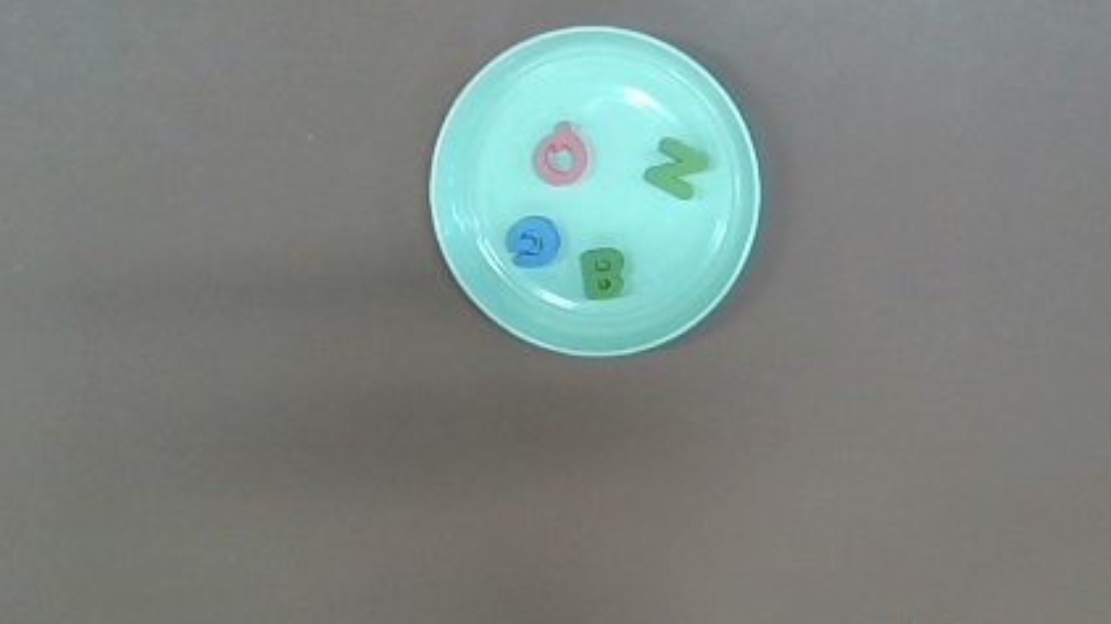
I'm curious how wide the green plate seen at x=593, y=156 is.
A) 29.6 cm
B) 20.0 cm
B
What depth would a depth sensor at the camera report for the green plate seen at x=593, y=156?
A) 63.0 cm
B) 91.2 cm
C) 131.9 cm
A
